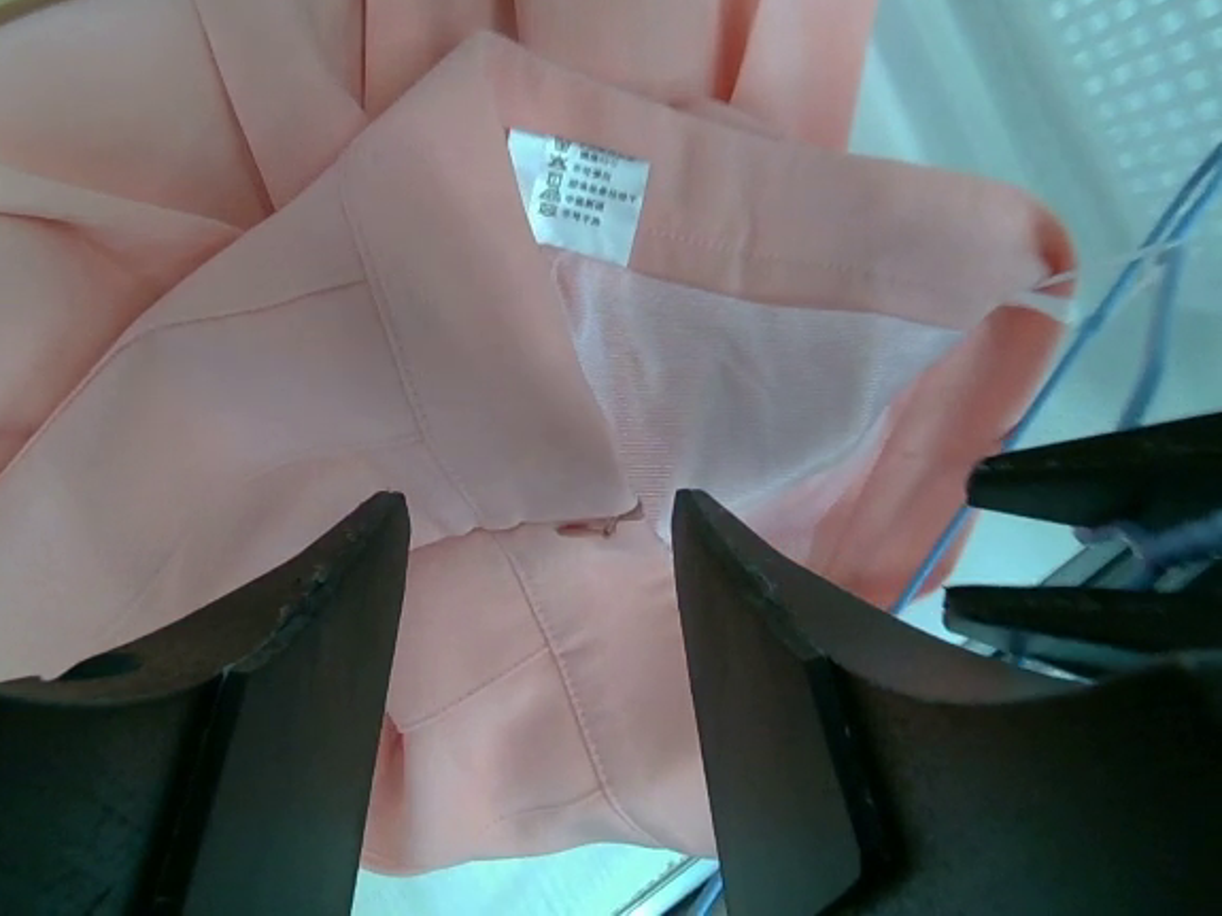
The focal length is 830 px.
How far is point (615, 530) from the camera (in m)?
0.23
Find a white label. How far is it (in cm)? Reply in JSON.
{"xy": [581, 190], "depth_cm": 21.0}
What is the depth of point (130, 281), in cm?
19.5
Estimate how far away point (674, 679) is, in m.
0.23
